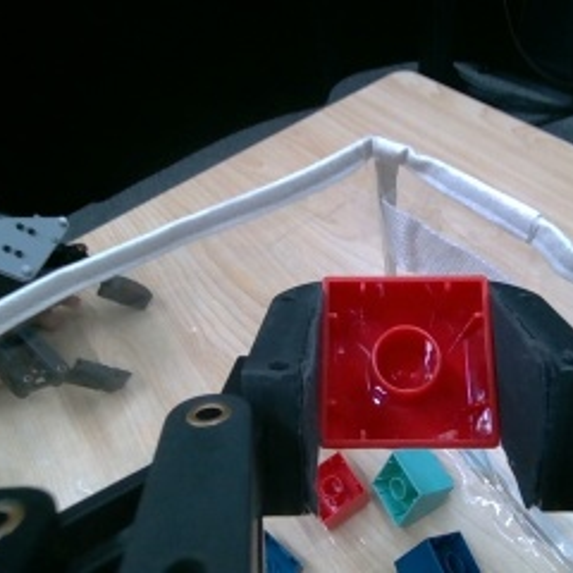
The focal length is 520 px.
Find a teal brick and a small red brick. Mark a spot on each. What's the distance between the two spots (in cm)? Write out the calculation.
Teal brick: at (411, 485), depth ≈ 30.3 cm
Small red brick: at (340, 490), depth ≈ 30.8 cm
Offset across the image ≈ 4.2 cm
Depth offset = 30.8 - 30.3 = 0.5 cm
Distance = √(offset across the image² + depth offset²) = √(4.2² + 0.5²) = 4.2 cm
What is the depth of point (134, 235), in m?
0.514
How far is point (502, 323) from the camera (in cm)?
9.1
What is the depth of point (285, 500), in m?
0.077
